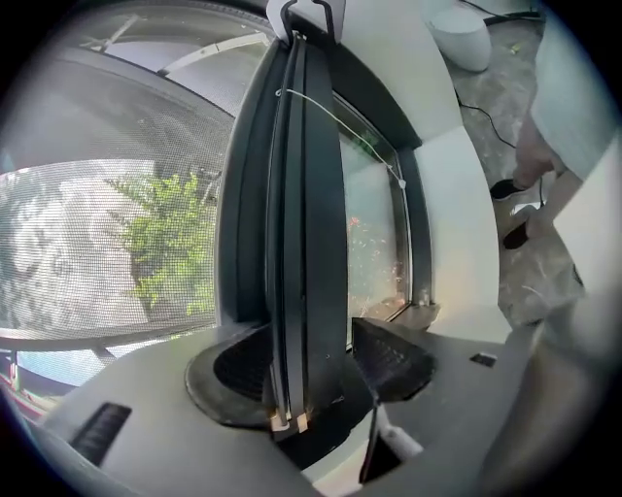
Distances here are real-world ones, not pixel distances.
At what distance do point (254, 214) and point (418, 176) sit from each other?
73.9 centimetres

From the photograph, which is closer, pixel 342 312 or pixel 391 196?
pixel 342 312

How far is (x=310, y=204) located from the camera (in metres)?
0.12

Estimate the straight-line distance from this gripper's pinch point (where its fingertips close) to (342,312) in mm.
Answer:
29

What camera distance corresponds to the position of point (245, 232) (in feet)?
0.31

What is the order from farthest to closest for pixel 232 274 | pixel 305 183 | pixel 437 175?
pixel 437 175
pixel 305 183
pixel 232 274

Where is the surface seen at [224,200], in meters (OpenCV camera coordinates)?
(-0.061, -0.033, 0.090)

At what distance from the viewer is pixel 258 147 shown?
99mm

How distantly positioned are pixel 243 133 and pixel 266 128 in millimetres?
20

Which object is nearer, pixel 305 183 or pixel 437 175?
pixel 305 183

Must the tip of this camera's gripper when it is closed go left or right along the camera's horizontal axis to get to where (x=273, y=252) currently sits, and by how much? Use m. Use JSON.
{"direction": "left", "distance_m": 0.035}

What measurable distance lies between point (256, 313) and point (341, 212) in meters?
0.11

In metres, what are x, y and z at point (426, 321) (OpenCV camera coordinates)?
(0.342, 0.222, 0.353)

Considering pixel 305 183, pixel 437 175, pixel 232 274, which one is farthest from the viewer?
pixel 437 175

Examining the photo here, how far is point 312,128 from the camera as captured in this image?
0.405ft

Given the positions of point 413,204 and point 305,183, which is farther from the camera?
point 413,204

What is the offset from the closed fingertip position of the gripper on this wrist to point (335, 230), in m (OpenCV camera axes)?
(0.013, -0.070, 0.022)

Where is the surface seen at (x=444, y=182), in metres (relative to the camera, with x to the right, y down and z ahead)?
(0.567, -0.286, 0.476)

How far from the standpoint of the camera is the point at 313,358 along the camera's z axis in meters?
0.11

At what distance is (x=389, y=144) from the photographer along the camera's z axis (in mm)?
550

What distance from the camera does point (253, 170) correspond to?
0.321 feet

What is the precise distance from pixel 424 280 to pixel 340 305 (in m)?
0.59

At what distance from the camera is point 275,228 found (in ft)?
0.33

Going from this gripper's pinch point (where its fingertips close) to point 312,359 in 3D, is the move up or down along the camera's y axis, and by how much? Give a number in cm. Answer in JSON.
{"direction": "down", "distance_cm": 4.3}

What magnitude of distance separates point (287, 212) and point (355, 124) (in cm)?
57.3

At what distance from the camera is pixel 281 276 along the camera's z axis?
0.328ft

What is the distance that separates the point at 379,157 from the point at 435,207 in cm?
32.5
